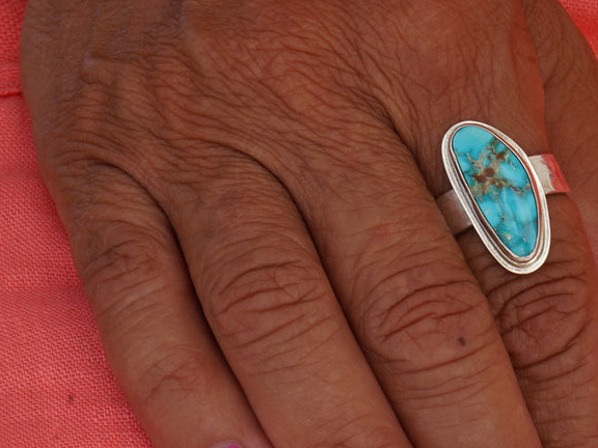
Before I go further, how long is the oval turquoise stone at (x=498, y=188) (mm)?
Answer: 24 millimetres
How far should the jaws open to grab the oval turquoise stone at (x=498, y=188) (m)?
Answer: 0.010 metres
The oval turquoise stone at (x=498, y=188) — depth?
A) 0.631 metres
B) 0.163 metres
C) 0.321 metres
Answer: C) 0.321 metres
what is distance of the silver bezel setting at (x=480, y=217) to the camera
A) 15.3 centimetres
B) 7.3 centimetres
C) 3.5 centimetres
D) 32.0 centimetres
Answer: D) 32.0 centimetres
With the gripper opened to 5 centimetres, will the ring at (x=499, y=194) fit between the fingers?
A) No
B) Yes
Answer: B) Yes
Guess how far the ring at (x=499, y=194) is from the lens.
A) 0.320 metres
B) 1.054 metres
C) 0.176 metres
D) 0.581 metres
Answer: A) 0.320 metres
